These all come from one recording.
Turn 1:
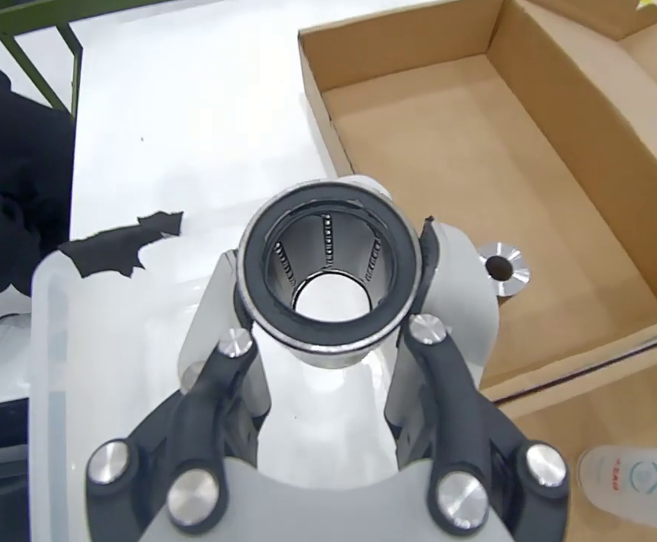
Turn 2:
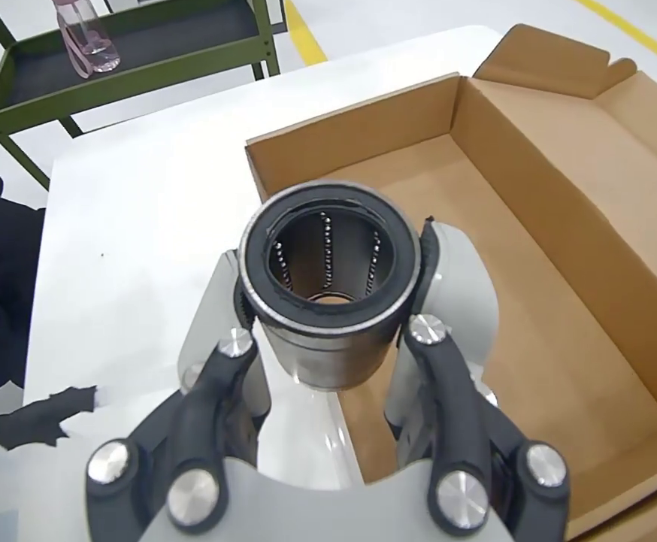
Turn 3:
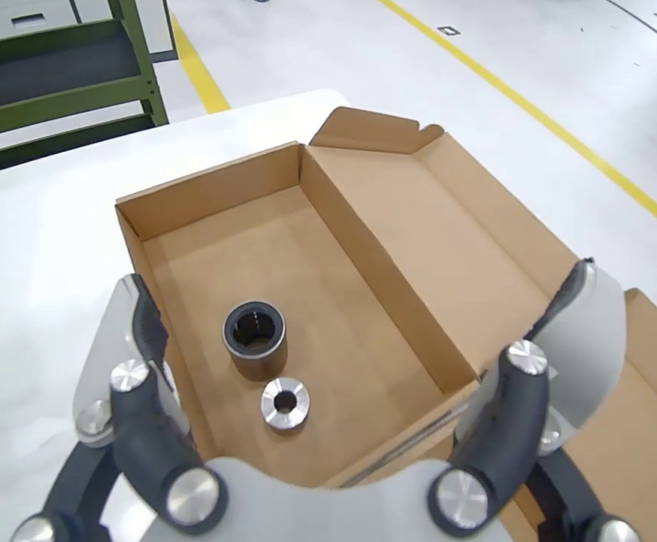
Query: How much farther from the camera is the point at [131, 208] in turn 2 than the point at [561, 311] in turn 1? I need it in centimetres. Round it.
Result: 12 cm
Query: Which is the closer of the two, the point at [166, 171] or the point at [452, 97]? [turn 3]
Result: the point at [166, 171]
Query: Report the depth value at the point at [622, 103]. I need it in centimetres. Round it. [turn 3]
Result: 169 cm
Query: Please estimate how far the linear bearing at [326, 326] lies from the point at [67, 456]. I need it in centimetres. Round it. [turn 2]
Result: 27 cm
